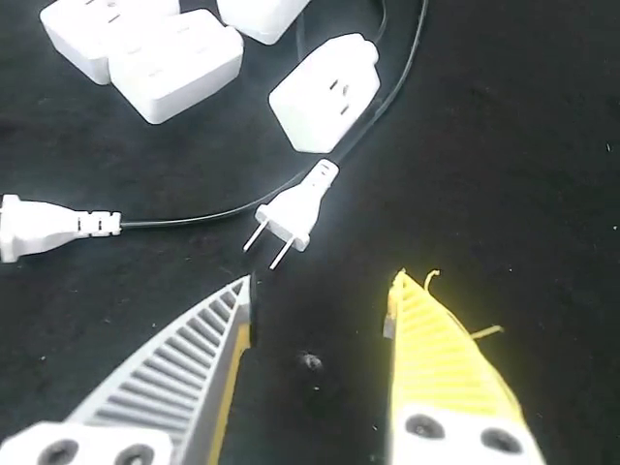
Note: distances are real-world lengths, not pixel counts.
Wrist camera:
From the point at x=538, y=389 to the point at x=247, y=194 it is 14.5cm.
From the point at x=36, y=225 to the point at x=200, y=354 it is 10.0cm.
From the point at x=27, y=139 to the point at x=363, y=76 it is 14.1cm.
The point at x=36, y=225 appears at a camera distance of 15.8cm.
The camera is separated from the point at x=363, y=76 by 19.0cm.
Seen from the camera, the point at x=538, y=389 lies at a depth of 18.2cm.
